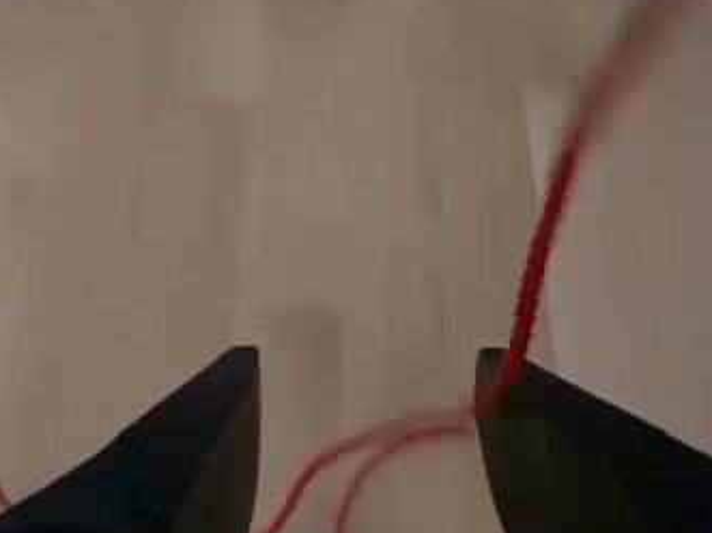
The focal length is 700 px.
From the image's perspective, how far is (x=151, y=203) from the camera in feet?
0.959

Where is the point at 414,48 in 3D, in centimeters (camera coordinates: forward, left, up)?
(34.1, -2.8, 10.7)

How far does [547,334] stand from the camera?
0.287 metres

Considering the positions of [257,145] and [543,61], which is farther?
[543,61]

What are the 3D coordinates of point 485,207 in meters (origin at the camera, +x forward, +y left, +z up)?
(0.309, -0.056, 0.026)

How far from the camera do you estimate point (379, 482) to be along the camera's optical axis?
10.07 inches

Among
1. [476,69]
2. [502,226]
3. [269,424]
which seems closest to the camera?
[269,424]

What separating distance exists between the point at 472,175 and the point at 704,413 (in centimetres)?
13.4

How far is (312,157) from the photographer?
1.017ft

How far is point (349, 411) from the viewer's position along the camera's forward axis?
265 millimetres

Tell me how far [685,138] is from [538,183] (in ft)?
0.257

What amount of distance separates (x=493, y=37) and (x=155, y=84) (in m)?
0.167

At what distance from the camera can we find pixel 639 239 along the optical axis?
310 millimetres

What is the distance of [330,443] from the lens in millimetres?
260

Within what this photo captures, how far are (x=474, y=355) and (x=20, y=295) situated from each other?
18.2 cm

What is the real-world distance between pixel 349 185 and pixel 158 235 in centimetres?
8.5

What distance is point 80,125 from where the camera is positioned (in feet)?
0.997

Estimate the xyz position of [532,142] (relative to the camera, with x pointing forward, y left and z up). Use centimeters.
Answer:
(32.5, -8.0, 5.7)

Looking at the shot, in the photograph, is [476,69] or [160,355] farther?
[476,69]

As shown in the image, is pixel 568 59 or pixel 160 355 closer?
pixel 160 355

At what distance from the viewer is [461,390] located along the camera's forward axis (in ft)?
0.898

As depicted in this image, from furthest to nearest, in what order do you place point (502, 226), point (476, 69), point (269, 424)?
1. point (476, 69)
2. point (502, 226)
3. point (269, 424)

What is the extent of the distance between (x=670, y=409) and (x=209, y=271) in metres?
0.190
